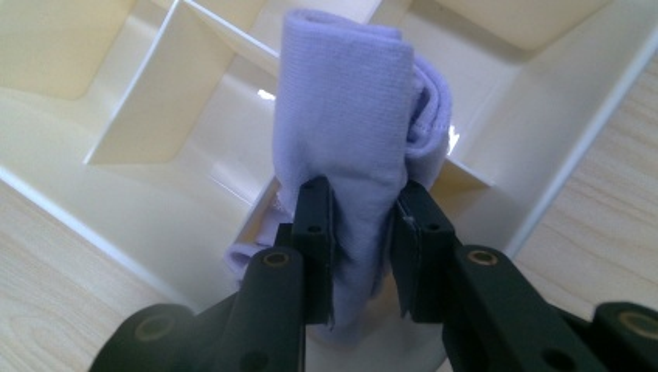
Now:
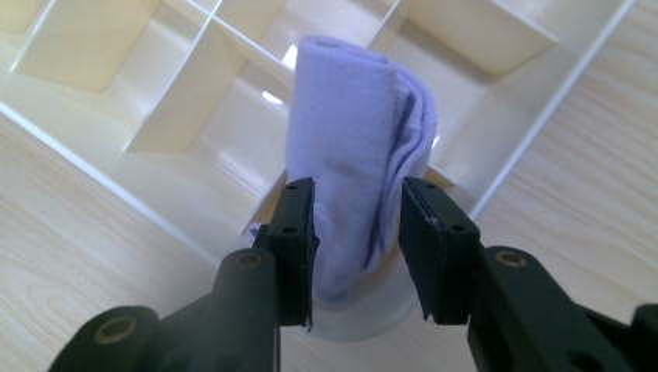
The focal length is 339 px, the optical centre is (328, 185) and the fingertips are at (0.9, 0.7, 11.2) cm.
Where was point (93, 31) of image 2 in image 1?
[57, 29]
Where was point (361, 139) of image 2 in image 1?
[375, 139]
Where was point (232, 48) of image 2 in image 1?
[214, 39]
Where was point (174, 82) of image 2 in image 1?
[141, 78]
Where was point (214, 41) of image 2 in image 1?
[189, 28]
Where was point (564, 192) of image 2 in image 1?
[623, 190]
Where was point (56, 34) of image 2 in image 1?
[9, 33]
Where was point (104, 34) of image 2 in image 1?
[72, 33]
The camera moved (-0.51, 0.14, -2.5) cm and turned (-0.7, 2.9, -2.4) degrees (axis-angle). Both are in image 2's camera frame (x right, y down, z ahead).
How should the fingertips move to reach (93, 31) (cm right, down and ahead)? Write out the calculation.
Same point in image 1: (57, 29)
Lens distortion: small
Corrected for the turn = (57, 29) rotated by (0.7, -2.9, 2.4) degrees = (33, 5)
Parallax in x = 33 - 93 = -60 px
Pixels from centre = 33 - 328 = -295 px
Depth = (focal length * move right - pixels from centre * move ahead) / parallax = (339 * (-0.51) - (-295) * (-2.5)) / (-60) = (-172.89 - 737.5) / (-60) = -910.39 / (-60) = 15.2 cm
Right of the camera ≈ -10.7 cm
Down from the camera ≈ -7.0 cm
From the fingertips = (right, down, depth) - fingertips = (-10.7, -7.0, 15.2) - (0.9, 0.7, 11.2) = (-11.6, -7.7, 4.0) cm
Between the fingers? no
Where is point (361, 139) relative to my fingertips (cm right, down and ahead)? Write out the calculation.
Same point in image 1: (375, 139)
Lens distortion: small
Corrected for the turn = (375, 139) rotated by (0.7, -2.9, 2.4) degrees = (360, 137)
Parallax in y = 137 - 139 = -2 px, too small to triangulate
Depth ≈ 9.2 cm
Right of the camera = (x - centre x) * depth / focal length = (361 - 328) * 9.2 / 339 = 0.9 cm
Down from the camera = (y - centre y) * depth / focal length = (139 - 185) * 9.2 / 339 = -1.2 cm
From the fingertips = (right, down, depth) - fingertips = (0.9, -1.2, 9.2) - (0.9, 0.7, 11.2) = (0.0, -1.9, -2.0) cm
Between the fingers? no
